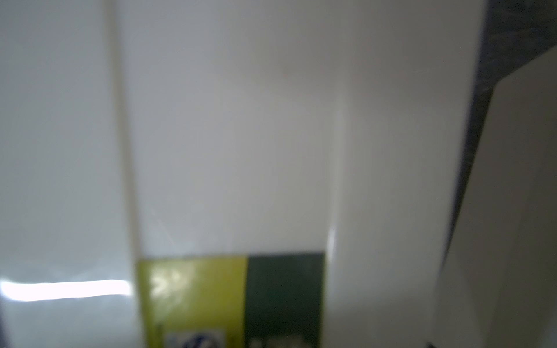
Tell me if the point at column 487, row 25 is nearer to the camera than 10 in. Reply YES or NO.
YES.
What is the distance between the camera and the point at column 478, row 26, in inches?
5.1
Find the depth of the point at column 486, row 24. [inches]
5.0
